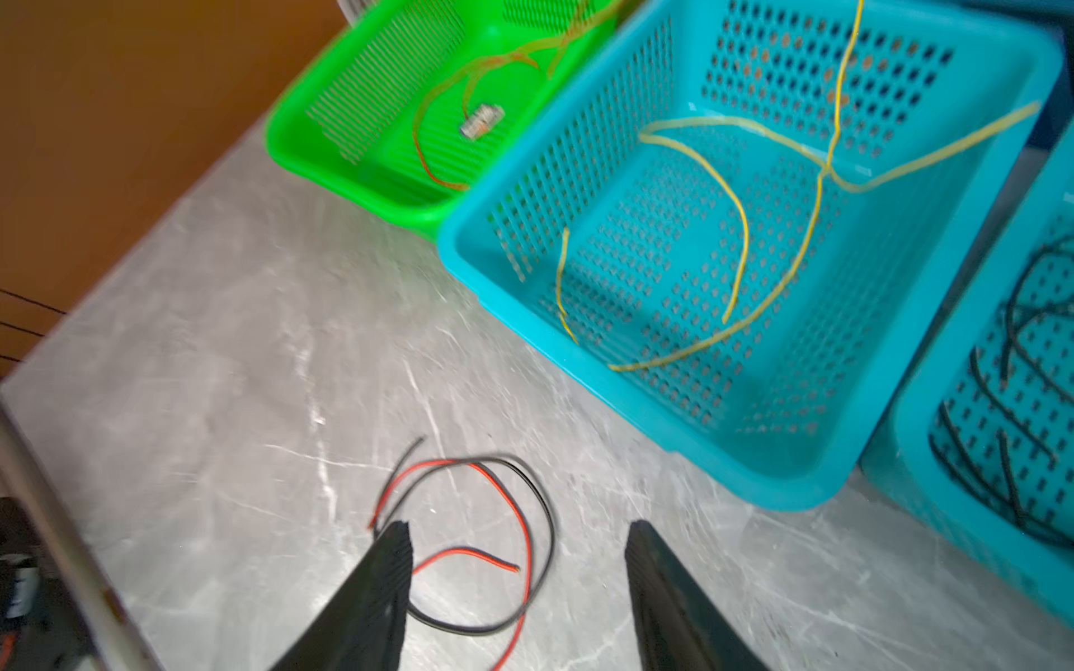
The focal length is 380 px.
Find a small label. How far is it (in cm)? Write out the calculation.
Location: (486, 115)
Opposite edges: (466, 137), (497, 105)
Size in the image = sqrt((497 - 466)**2 + (137 - 105)**2) = 45 px
Actual size ~ 5.5 cm
Depth = focal length * actual size / size in the image = 380 * 5.5 / 45 = 46.4 cm
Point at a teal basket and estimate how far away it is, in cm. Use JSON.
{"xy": [766, 409], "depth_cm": 25.3}
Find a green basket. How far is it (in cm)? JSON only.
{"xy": [341, 138], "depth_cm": 43.5}
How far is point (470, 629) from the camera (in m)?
0.26
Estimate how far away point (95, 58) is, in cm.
45.1
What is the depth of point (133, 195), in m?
0.53
